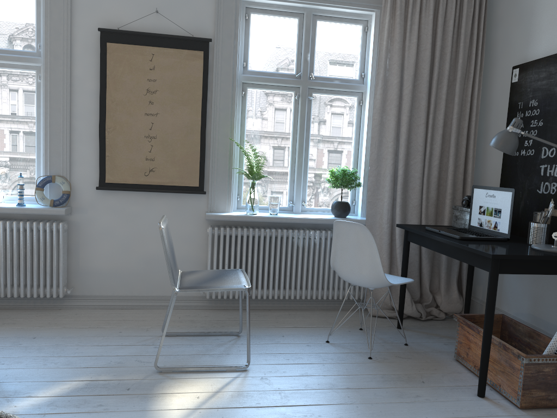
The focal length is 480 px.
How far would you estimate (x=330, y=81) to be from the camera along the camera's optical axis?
383 centimetres

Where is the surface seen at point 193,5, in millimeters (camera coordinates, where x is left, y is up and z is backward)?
(614, 1544, -3503)

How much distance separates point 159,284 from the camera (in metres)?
3.70

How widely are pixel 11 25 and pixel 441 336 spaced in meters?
3.76

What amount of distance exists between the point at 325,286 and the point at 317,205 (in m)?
0.66

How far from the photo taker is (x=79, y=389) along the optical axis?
2.34 m

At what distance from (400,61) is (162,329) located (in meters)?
2.53

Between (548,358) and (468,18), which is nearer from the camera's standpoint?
(548,358)

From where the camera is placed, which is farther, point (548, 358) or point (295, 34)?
point (295, 34)

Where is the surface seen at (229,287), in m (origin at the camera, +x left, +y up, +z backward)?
(0.27, -0.38, -2.65)

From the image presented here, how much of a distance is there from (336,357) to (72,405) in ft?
4.85

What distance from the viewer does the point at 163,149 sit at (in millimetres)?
3550

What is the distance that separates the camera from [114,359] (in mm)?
2712

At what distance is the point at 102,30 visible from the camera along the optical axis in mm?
3377

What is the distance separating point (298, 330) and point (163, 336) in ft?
3.61

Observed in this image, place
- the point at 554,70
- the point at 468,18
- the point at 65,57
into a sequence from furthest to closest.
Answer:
the point at 468,18 → the point at 65,57 → the point at 554,70

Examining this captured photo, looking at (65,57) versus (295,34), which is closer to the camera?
(65,57)

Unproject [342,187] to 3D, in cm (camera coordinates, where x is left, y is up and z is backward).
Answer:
(-49, 23, -367)

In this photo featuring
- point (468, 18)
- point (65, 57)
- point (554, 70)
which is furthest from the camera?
point (468, 18)

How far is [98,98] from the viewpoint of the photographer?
347 cm

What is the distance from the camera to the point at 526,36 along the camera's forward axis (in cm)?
333

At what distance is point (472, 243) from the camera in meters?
2.71

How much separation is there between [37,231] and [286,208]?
1.84 meters
